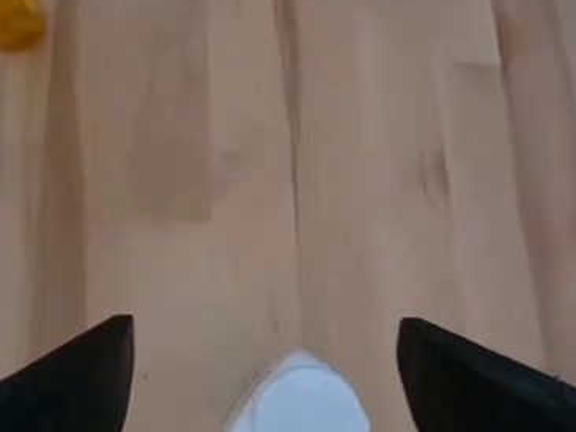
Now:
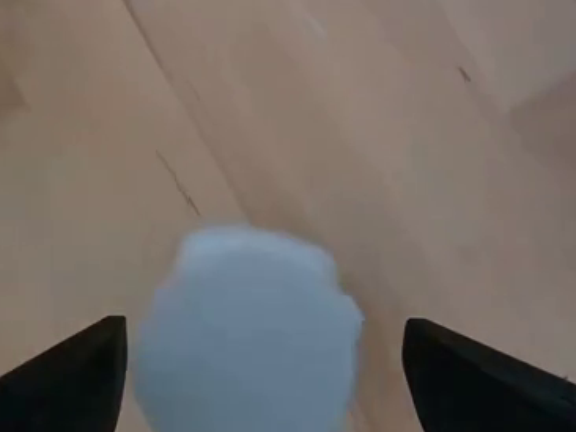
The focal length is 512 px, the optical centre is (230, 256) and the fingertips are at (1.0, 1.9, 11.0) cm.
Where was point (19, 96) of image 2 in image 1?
[209, 214]
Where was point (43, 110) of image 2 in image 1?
[219, 230]
